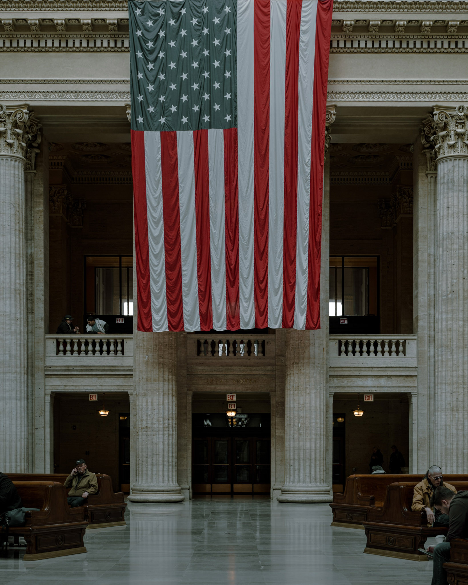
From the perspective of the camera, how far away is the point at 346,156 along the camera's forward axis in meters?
28.3

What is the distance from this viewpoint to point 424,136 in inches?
864

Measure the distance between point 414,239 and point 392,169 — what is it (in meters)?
6.49

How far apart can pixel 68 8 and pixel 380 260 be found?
47.2 feet

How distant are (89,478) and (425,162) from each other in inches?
505

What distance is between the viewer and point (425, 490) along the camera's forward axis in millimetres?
12234

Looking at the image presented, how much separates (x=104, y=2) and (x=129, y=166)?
9.08m

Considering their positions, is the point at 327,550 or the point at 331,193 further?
the point at 331,193

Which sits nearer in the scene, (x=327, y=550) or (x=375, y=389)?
(x=327, y=550)

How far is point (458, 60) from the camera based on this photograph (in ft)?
69.5

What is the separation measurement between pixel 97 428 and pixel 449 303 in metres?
13.4

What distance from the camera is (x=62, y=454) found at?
28.1 metres

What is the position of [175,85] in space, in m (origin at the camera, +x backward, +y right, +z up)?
(-20.31, -1.47, 5.21)

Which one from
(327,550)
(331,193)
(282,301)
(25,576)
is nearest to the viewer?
(25,576)

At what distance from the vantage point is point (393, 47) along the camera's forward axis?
21188 mm

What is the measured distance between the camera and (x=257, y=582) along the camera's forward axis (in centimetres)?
1019

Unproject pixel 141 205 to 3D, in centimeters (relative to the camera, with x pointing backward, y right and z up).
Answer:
(-2016, -231, 216)

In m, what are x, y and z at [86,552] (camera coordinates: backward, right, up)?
(-12.58, -2.29, -4.04)

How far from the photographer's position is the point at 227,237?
20.0m

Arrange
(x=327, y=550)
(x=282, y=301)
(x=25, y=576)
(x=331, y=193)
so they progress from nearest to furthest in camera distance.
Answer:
(x=25, y=576) → (x=327, y=550) → (x=282, y=301) → (x=331, y=193)

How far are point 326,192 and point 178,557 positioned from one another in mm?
12592

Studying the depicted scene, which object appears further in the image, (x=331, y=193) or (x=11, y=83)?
(x=331, y=193)

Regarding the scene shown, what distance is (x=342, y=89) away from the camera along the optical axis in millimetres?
21156
